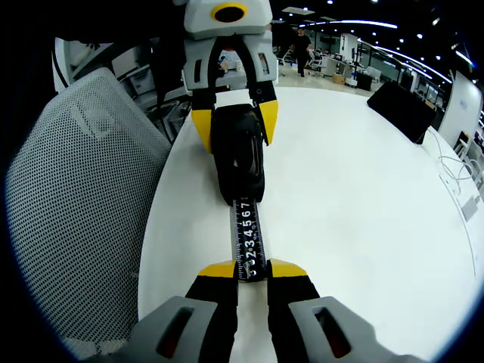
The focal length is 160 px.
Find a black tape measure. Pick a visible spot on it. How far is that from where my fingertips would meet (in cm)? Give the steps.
Where the fingertips would meet: pixel (253, 259), depth ≈ 12.5 cm
Black tape measure: pixel (249, 247), depth ≈ 12.8 cm
Ahead = object depth − fingertip depth = 12.8 − 12.5 = 0.3 cm
Right of the fingertips ≈ -0.3 cm
Down from the fingertips ≈ -1.0 cm
Straight-line distance = √(ahead² + right² + down²) = √(0.3² + (-0.3)² + (-1.0)²) = 1.1 cm
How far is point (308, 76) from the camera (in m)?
3.383
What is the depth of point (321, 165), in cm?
19.9
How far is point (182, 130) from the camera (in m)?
0.292
